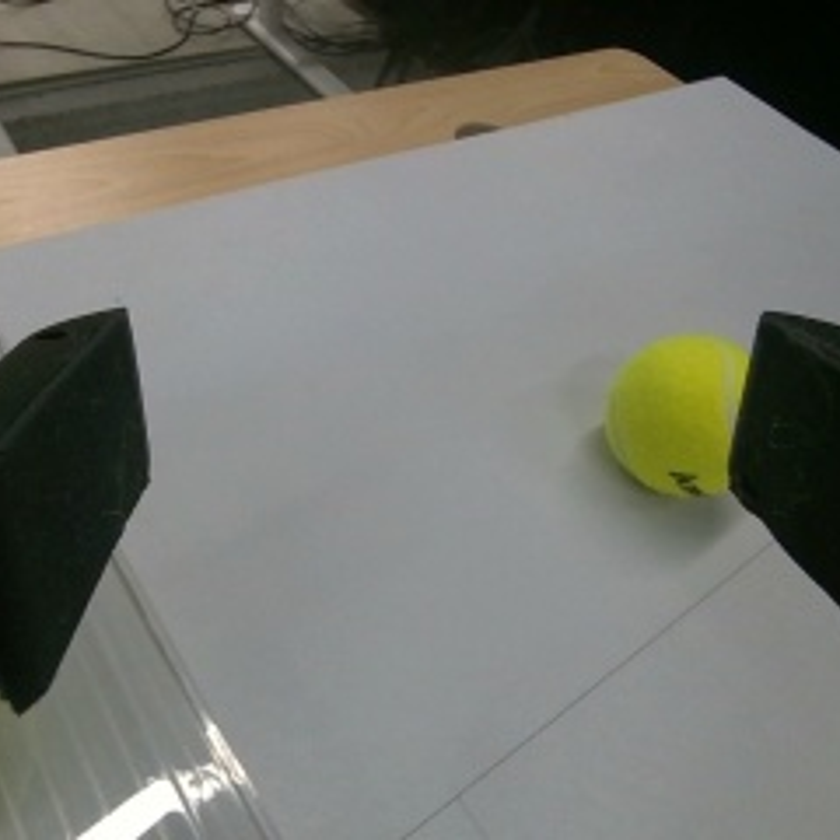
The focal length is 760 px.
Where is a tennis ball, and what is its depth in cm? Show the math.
Location: (677, 383)
Endpoints: (658, 493), (686, 338)
Span in pixels = √((686 − 658)² + (493 − 338)²) = 158 px
True span ≈ 6.2 cm
Depth = focal length × true span ÷ span in pixels = 760 × 6.2 ÷ 158 = 29.8 cm
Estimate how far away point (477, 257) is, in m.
0.408
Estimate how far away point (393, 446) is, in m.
0.314
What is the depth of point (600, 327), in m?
0.389
